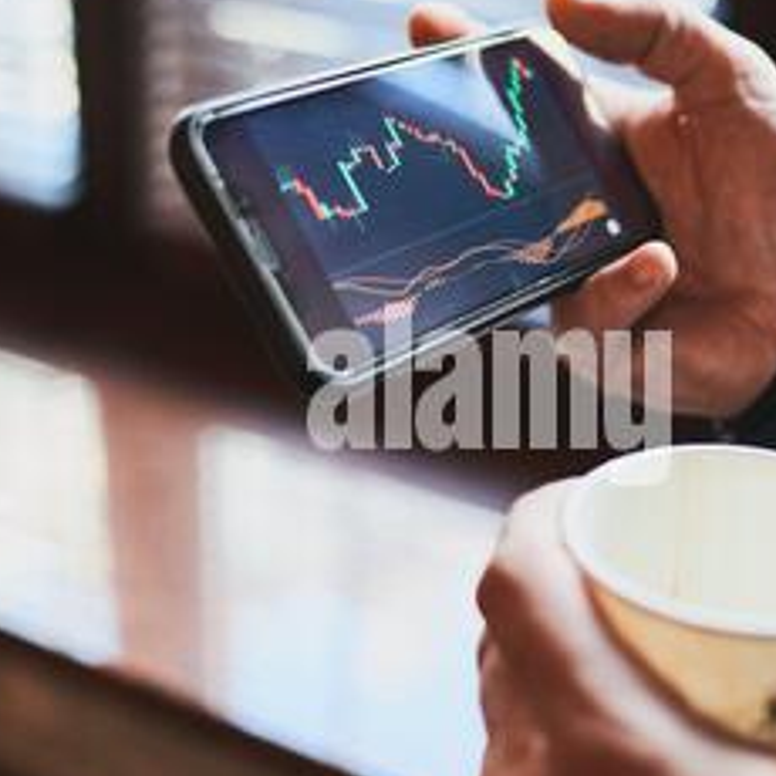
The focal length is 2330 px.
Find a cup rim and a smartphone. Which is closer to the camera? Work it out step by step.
Cup rim: at (733, 615), depth ≈ 48.6 cm
Smartphone: at (409, 197), depth ≈ 69.8 cm
Comparison: 48.6 < 69.8
Answer: cup rim
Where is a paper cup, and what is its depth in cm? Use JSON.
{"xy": [747, 582], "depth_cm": 53.9}
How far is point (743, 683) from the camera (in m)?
0.483
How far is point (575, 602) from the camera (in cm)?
50.1
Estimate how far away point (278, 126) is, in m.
0.675
